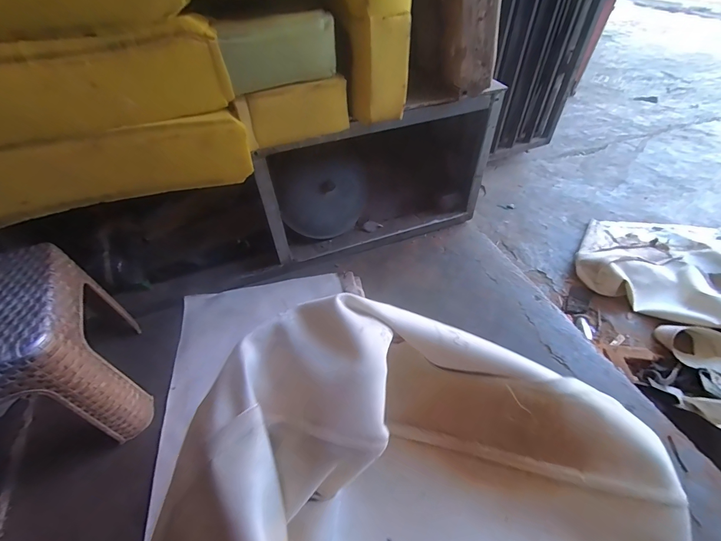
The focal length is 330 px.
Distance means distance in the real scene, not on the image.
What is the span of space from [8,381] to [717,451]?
119.2 centimetres

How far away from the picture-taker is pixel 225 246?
89.7 centimetres

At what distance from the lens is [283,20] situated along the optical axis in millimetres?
522

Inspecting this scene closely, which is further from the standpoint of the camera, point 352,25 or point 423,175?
point 423,175

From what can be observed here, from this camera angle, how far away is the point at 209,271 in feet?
2.93

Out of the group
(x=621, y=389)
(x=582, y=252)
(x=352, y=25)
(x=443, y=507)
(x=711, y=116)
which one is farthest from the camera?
(x=711, y=116)

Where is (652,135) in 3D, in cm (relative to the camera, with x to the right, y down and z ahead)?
(155.8, -71.8, 176.7)

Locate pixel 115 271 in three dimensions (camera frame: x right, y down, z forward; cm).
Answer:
(-59.7, 0.4, 80.6)

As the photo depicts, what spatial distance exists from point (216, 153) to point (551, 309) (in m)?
0.83

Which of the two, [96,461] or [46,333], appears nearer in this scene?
[46,333]

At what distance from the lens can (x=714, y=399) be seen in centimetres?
72.6

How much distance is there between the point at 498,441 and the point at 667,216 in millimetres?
1426

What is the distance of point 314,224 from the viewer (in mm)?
929

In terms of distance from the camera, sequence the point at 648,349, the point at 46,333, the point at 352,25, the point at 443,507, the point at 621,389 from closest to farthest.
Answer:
the point at 443,507, the point at 46,333, the point at 352,25, the point at 621,389, the point at 648,349

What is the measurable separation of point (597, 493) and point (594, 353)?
505 mm

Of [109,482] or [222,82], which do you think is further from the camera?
[109,482]

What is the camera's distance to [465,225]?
1060 millimetres

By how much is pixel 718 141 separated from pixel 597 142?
63.0 centimetres

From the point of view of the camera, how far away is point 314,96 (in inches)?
23.96

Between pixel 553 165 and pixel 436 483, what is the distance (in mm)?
1649

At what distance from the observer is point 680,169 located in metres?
1.54

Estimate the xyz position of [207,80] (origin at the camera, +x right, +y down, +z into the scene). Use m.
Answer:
(-0.247, -0.307, 0.535)

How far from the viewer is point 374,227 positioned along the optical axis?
3.301ft
